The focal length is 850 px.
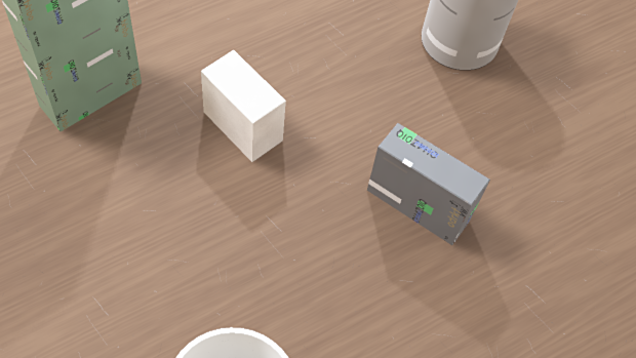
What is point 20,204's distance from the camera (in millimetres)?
704

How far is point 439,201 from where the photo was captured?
67.9 centimetres

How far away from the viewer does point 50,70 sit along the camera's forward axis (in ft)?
2.212

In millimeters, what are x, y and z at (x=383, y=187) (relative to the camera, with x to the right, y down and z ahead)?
(54, 7, 716)

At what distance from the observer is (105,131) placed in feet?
2.450

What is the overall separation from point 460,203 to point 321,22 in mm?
260

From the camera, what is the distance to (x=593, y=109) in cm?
79.9

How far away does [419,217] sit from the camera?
28.20 inches

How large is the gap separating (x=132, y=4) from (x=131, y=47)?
4.46 inches

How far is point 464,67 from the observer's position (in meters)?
0.801

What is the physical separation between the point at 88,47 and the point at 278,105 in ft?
0.533

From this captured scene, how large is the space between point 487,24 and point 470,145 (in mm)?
107

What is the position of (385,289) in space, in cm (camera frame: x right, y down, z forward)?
(5.4, 8.9, 69.2)

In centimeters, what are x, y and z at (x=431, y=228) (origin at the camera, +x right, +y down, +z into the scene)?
(9.4, 4.1, 71.6)

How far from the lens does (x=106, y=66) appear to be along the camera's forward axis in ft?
2.363

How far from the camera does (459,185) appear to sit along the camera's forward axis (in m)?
0.663
